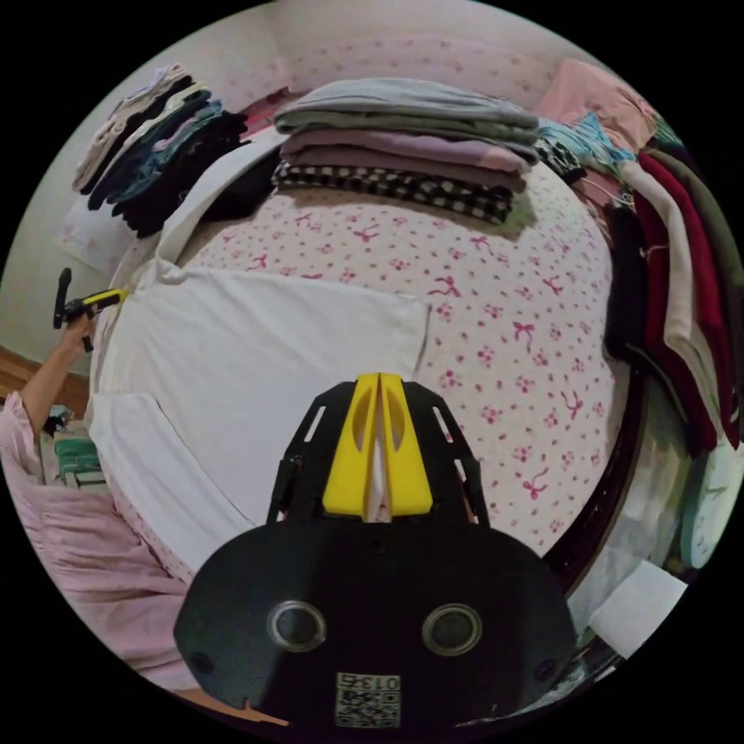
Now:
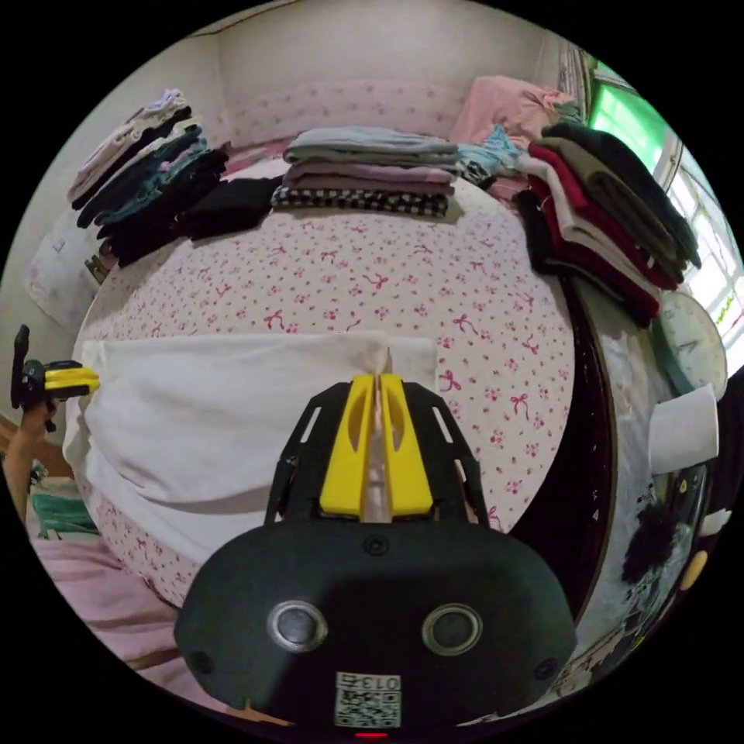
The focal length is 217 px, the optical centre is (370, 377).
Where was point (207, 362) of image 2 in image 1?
[178, 403]
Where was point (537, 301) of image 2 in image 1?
[586, 407]
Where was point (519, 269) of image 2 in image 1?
[585, 343]
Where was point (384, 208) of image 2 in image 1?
[414, 199]
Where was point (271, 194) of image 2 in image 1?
[273, 171]
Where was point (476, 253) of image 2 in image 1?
[530, 304]
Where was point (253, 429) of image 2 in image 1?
[208, 487]
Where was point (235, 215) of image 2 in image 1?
[227, 203]
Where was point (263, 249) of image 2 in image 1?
[246, 257]
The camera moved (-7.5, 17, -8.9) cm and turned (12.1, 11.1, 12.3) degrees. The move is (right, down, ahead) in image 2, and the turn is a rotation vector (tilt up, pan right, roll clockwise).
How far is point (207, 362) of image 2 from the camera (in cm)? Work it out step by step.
In image 1: (178, 403)
Lens distortion: too large to triangulate
Estimated depth ≈ 25.8 cm
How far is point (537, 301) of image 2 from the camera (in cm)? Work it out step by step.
In image 1: (586, 407)
Lens distortion: too large to triangulate
Estimated depth ≈ 32.2 cm
